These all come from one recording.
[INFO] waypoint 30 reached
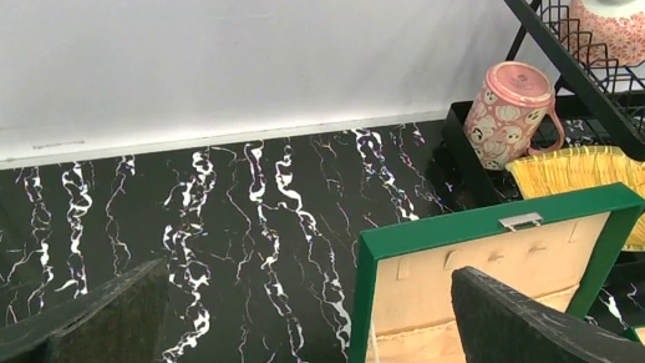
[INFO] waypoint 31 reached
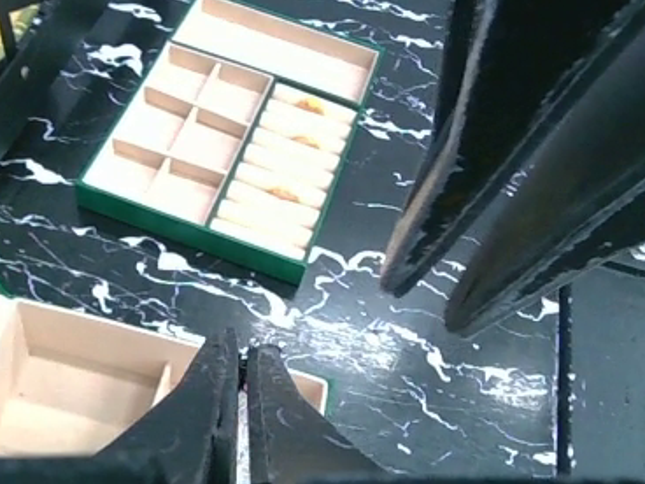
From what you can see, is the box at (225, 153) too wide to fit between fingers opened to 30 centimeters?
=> nope
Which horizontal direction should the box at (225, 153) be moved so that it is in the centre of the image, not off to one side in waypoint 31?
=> right
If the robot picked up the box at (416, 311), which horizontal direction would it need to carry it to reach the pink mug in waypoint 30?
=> right
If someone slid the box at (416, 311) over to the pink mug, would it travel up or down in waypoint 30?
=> up
